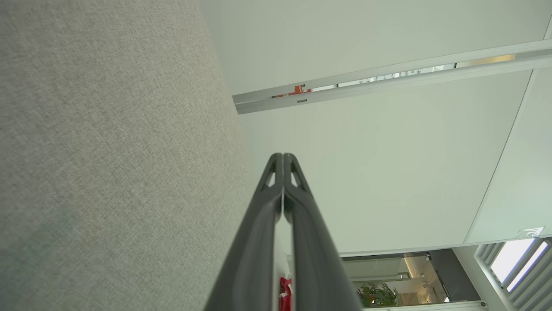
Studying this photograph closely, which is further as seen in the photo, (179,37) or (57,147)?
(179,37)

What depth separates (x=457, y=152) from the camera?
0.79 meters

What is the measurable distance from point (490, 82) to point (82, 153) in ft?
3.25

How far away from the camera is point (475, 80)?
2.125ft

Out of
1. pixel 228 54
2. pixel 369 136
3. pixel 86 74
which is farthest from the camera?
pixel 369 136

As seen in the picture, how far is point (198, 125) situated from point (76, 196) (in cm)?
15.4

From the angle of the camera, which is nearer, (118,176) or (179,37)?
(118,176)

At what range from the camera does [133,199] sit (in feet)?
0.54

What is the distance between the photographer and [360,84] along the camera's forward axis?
694 mm

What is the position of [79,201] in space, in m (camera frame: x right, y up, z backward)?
(-0.126, -0.036, -0.127)

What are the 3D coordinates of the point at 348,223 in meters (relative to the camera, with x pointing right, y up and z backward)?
(0.369, -0.399, -1.069)

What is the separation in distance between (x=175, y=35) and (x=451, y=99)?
837 millimetres

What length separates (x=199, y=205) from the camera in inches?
9.66

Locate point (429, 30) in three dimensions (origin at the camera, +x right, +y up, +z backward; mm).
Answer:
(439, 333, -583)

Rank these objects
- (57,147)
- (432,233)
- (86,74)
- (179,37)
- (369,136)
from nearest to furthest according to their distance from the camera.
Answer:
(57,147), (86,74), (179,37), (369,136), (432,233)

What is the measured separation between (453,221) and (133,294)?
1327mm

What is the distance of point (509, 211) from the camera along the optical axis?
93.9 centimetres

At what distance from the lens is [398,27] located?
588mm

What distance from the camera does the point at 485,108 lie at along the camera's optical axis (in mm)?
691

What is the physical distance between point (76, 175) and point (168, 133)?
0.09 m

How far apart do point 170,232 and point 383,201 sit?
0.98 metres

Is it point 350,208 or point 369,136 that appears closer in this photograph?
point 369,136

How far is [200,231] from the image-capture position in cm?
24.0
